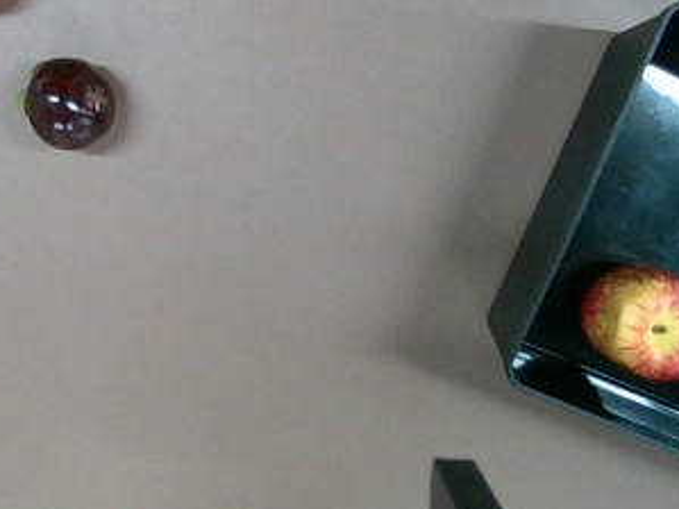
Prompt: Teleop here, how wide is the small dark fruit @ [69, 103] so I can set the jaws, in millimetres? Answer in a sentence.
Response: A grasp on the small dark fruit @ [69, 103] requires a jaw opening of about 61 millimetres.

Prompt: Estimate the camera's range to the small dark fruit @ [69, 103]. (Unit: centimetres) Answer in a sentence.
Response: The small dark fruit @ [69, 103] sits 56.8 centimetres from the camera.

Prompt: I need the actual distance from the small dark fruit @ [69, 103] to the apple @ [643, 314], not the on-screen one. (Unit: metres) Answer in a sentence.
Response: The straight-line distance between the small dark fruit @ [69, 103] and the apple @ [643, 314] is 0.382 metres.

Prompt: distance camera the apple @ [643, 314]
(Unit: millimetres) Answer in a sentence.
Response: Seen from the camera, the apple @ [643, 314] lies at a depth of 538 millimetres.

